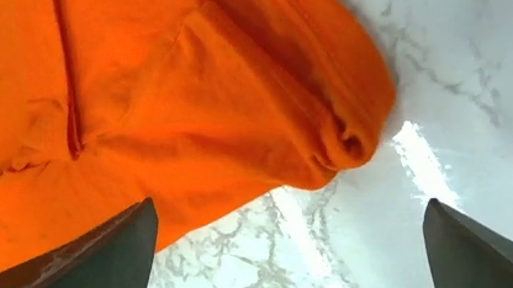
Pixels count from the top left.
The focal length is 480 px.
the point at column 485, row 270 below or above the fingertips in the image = below
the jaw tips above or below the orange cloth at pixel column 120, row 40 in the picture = below
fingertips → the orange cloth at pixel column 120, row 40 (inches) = 6
